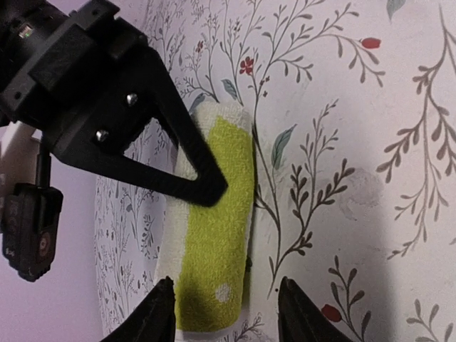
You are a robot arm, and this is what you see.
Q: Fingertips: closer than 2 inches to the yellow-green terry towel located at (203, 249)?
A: yes
